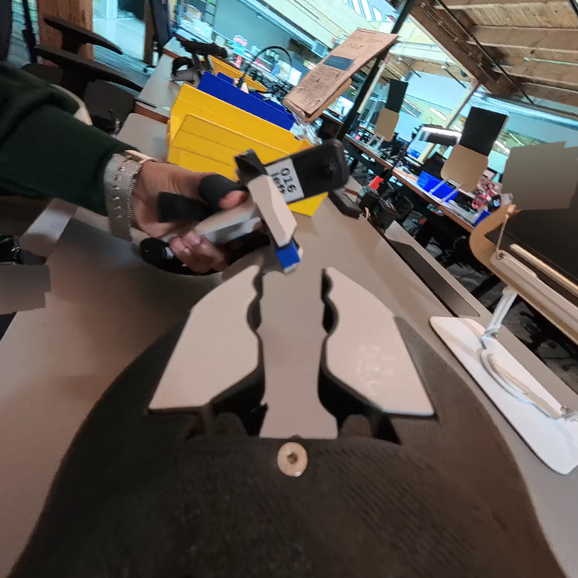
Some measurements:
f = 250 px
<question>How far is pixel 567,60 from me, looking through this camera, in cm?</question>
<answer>434.9 cm.</answer>
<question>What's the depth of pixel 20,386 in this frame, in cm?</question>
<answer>15.3 cm.</answer>
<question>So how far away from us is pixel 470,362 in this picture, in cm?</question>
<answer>37.2 cm.</answer>
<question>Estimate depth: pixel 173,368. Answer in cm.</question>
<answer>7.4 cm.</answer>
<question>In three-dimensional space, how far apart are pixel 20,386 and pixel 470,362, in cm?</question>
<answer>48.2 cm.</answer>
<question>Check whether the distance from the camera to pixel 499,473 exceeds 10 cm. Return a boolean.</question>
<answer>False</answer>
